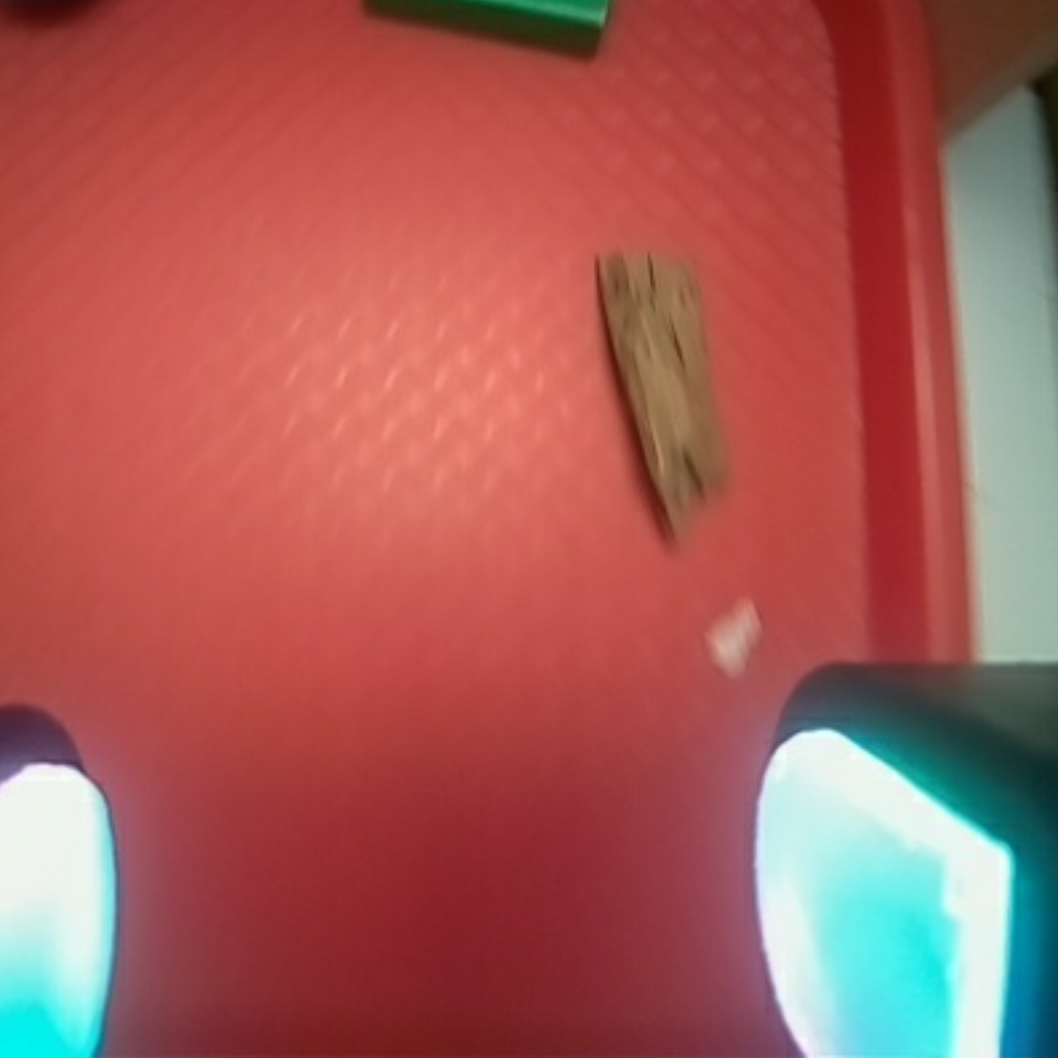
Operator: Tell me how long the wood chip at <648, 291> is, end to end.
Robot: close to 6.0 cm
Operator: Is the wood chip at <648, 291>'s width under 3.7 cm? Write 1 for yes and 0 for no.
Robot: 1
Operator: What's the z-distance of the wood chip at <648, 291> from the camera?
Robot: Approximately 19.7 cm.
